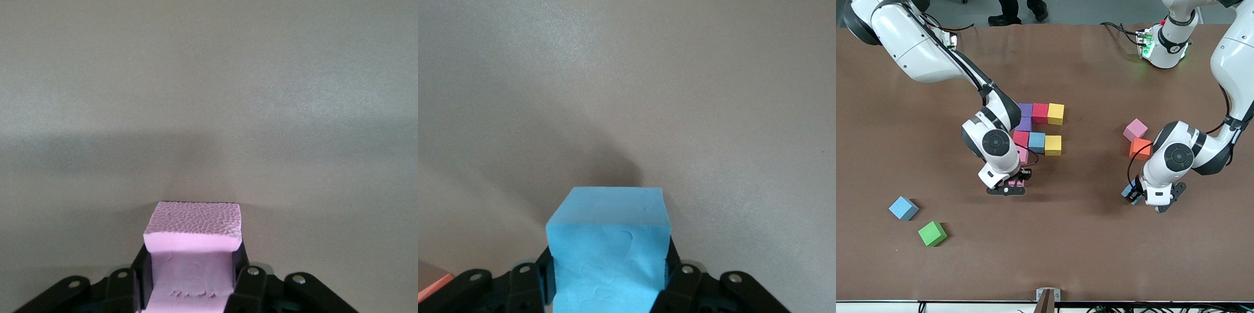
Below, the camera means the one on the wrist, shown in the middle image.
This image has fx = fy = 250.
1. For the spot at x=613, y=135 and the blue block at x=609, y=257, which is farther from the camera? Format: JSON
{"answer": "spot at x=613, y=135"}
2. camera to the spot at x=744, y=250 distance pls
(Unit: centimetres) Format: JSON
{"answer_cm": 21.3}
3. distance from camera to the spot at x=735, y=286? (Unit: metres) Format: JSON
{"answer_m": 0.100}
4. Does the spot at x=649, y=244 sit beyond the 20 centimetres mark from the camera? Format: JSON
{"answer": false}
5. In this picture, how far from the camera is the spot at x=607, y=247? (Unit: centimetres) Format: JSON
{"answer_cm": 12.2}
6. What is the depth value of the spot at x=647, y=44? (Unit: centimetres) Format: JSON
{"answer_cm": 18.6}
